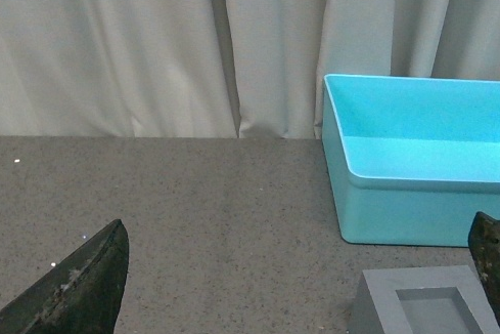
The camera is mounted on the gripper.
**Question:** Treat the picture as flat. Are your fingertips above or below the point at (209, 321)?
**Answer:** Above

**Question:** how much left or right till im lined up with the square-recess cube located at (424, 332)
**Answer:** Right: 114 millimetres

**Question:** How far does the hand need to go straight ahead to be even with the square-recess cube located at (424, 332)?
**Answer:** Approx. 112 millimetres

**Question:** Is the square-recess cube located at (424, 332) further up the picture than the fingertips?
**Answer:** No

